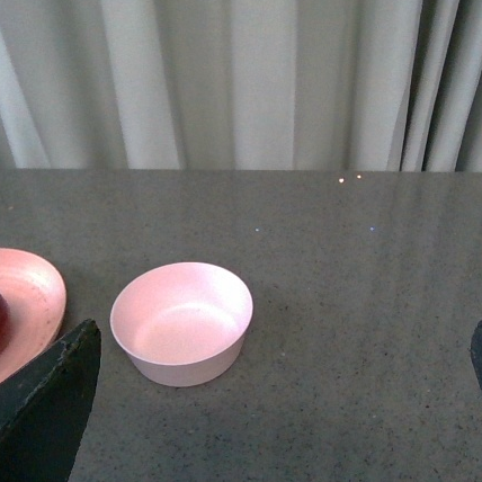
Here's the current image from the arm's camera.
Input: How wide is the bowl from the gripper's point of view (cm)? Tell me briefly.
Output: The estimated width of the bowl is 11.8 centimetres.
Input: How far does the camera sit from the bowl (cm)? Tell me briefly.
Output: The bowl sits 43.2 centimetres from the camera.
